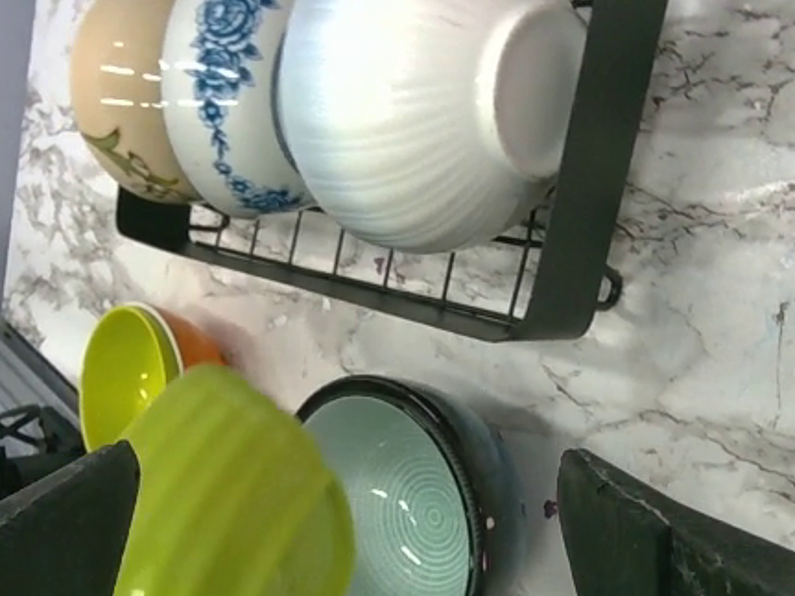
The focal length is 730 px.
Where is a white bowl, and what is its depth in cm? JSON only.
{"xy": [428, 69], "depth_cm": 21.5}
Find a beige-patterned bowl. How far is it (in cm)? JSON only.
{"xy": [120, 34], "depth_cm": 32.8}
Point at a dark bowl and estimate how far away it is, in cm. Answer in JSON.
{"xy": [379, 429], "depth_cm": 30.1}
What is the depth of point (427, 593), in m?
0.29
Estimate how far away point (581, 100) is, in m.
0.23
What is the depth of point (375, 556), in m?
0.32
